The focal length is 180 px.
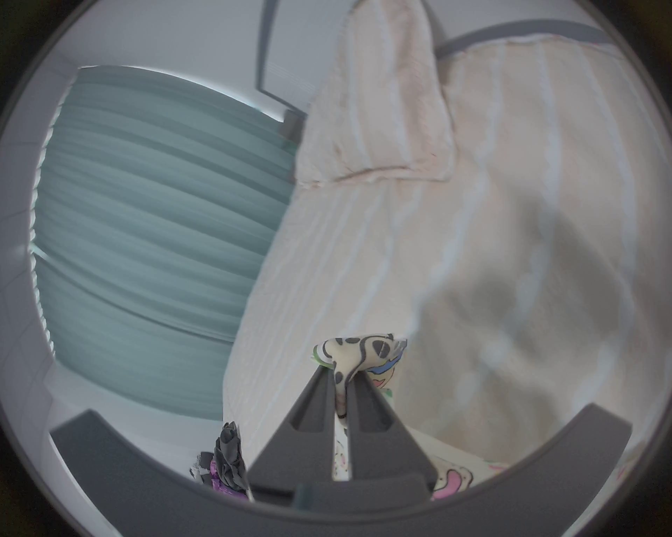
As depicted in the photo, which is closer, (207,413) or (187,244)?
(187,244)

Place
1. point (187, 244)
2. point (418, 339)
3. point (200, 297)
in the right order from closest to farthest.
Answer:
point (418, 339)
point (187, 244)
point (200, 297)

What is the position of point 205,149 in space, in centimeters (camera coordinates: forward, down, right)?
(90.2, -79.3, -86.5)

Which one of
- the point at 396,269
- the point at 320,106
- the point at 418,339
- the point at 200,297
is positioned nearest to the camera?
the point at 418,339

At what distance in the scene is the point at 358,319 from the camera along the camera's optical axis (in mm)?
230

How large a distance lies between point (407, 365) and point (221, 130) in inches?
60.09

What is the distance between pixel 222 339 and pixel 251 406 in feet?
3.780

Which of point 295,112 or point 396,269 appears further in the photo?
point 295,112

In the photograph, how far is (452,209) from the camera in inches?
6.40

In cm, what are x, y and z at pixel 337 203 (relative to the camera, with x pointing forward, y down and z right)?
(39.1, -14.5, 0.4)

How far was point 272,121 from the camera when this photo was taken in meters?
1.042

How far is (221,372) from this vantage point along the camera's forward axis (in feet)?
4.631

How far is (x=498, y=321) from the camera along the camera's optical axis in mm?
102

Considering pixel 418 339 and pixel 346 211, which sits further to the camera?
pixel 346 211

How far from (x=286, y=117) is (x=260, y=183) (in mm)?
474

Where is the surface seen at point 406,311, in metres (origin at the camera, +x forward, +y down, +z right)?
(0.175, 0.043, 0.073)

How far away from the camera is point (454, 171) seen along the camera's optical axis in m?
0.170

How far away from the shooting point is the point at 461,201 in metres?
0.155

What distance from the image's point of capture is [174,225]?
0.958 metres

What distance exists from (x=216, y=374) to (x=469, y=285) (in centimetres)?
205.2

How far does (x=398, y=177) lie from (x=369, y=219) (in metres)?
0.077

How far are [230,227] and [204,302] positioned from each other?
2.076ft

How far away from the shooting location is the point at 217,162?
3.189 feet
